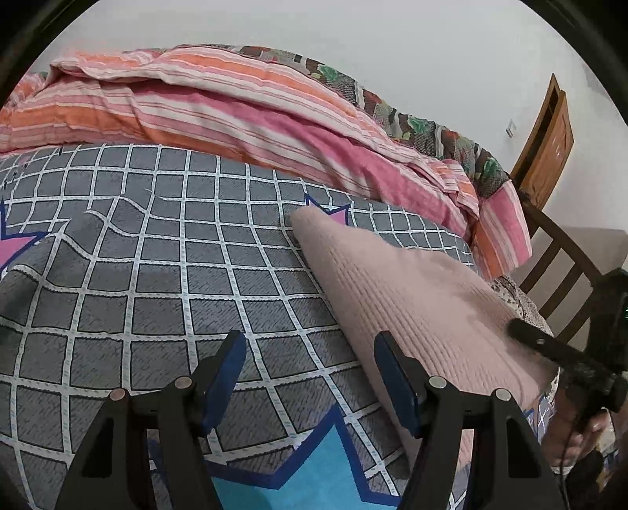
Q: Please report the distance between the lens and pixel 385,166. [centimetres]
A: Somewhere near 41.1 centimetres.
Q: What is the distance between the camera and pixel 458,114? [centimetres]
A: It's roughly 56.0 centimetres from the lens.
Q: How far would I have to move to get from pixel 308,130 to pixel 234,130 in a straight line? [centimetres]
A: About 11.8 centimetres apart.
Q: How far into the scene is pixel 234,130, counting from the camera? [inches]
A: Looks like 11.8 inches.
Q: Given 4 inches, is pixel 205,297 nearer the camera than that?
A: no
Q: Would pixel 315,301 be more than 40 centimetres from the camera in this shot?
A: no
